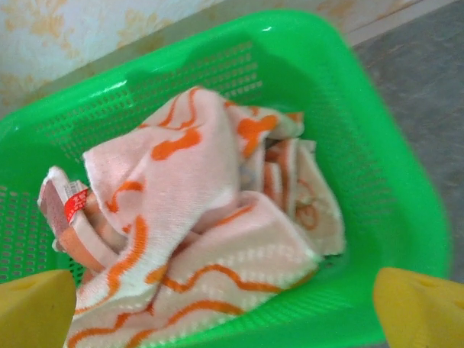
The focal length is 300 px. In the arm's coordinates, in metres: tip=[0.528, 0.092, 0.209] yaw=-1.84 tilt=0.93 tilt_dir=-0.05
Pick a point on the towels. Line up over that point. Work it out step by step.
Towels: at (204, 219)
Spot straight below the gripper: (279, 298)
Error right in the image ~ -0.045 m
Error up in the image ~ 0.053 m
Image right, in the arm's axes = (cos(yaw), sin(yaw)) = (cos(-1.84), sin(-1.84)) = (-0.266, -0.964)
Image up, in the arm's axes = (-sin(yaw), cos(yaw)) = (0.964, -0.266)
Move = error right * image right + error up * image up = -0.045 * (-0.266, -0.964) + 0.053 * (0.964, -0.266) = (0.063, 0.029) m
Target = tip + move = (0.528, 0.092) + (0.063, 0.029) = (0.591, 0.121) m
Distance to move = sqrt(0.063**2 + 0.029**2) = 0.069 m
Lined up to begin with (within 0.02 m)? 0.069 >= 0.02, so no
